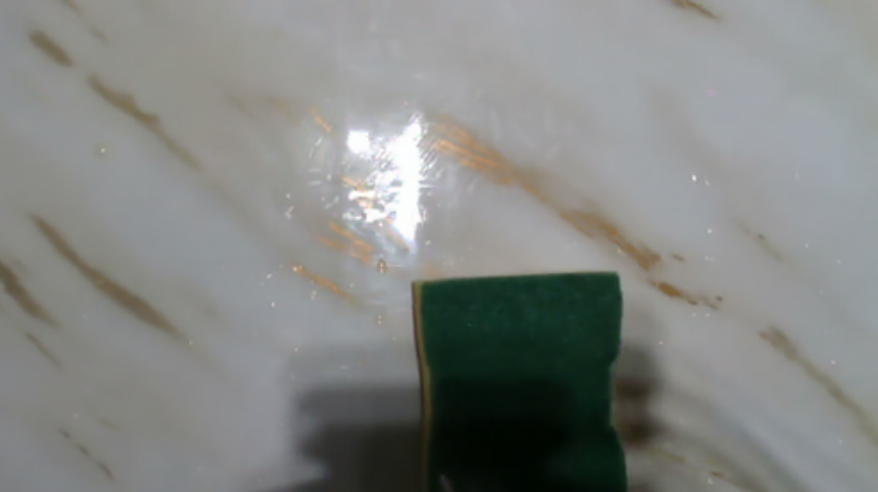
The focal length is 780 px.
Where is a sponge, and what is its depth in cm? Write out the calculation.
Location: (517, 334)
Edges: (422, 397), (609, 390)
Size in pixels = √((609 - 422)² + (397 - 390)²) = 187 px
Physical size ≈ 6.5 cm
Depth = focal length × physical size / size in pixels = 780 × 6.5 / 187 = 27.1 cm
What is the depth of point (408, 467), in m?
0.309
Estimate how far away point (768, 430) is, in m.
0.306
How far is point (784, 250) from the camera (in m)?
0.303
